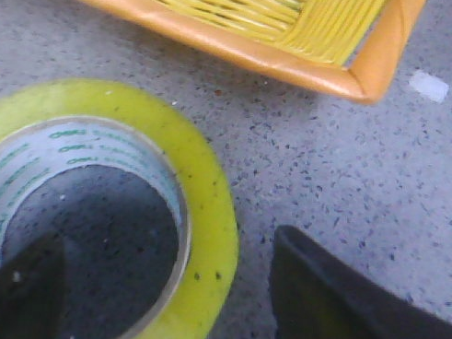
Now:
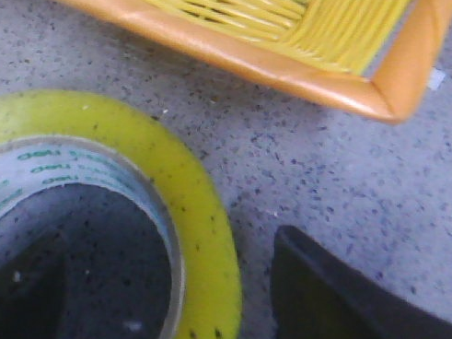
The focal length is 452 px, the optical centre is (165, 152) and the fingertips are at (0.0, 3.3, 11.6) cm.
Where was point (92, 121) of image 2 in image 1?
[114, 104]
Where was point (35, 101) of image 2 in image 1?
[66, 88]
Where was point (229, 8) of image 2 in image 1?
[232, 13]
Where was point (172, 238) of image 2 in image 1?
[180, 200]
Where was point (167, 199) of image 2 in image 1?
[176, 168]
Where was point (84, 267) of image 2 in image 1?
[102, 236]
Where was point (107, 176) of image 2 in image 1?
[123, 155]
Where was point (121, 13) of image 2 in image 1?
[139, 13]
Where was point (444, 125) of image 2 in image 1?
[422, 116]
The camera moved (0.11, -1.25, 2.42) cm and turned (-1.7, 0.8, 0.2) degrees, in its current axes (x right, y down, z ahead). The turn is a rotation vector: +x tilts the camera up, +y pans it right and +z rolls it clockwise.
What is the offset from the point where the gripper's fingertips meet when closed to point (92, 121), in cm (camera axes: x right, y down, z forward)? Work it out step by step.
In image 1: (114, 104)
Lens distortion: small
With the camera's turn undone = (114, 104) rotated by (1.7, -0.8, -0.2) degrees = (107, 90)
Parallax in y = 90 − 121 = -31 px
Pixels from centre = 90 − 152 = -62 px
Depth = (focal length × move down − pixels from centre × move ahead) / parallax = (452 × (-1.25) − (-62) × 2.42) / (-31) = (-565 − (-150.04)) / (-31) = -414.96 / (-31) = 13.4 cm
Right of the camera = (x − centre x) × depth / focal length = (92 − 165) × 13.4 / 452 = -2.2 cm
Down from the camera = (y − centre y) × depth / focal length = (121 − 152) × 13.4 / 452 = -0.9 cm
Offset = (right, down, depth) − fingertips = (-2.2, -0.9, 13.4) − (0.0, 3.3, 11.6) = (-2.2, -4.2, 1.8) cm
Is that point where the fingertips would close? no
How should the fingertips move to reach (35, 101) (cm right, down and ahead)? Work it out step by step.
In image 1: (66, 88)
Lens distortion: small
With the camera's turn undone = (66, 88) rotated by (1.7, -0.8, -0.2) degrees = (59, 74)
Parallax in y = 74 − 101 = -27 px
Pixels from centre = 74 − 152 = -78 px
Depth = (focal length × move down − pixels from centre × move ahead) / parallax = (452 × (-1.25) − (-78) × 2.42) / (-27) = (-565 − (-188.76)) / (-27) = -376.24 / (-27) = 13.9 cm
Right of the camera = (x − centre x) × depth / focal length = (35 − 165) × 13.9 / 452 = -4.0 cm
Down from the camera = (y − centre y) × depth / focal length = (101 − 152) × 13.9 / 452 = -1.6 cm
Offset = (right, down, depth) − fingertips = (-4.0, -1.6, 13.9) − (0.0, 3.3, 11.6) = (-4.0, -4.9, 2.3) cm
Is that point where the fingertips would close? no
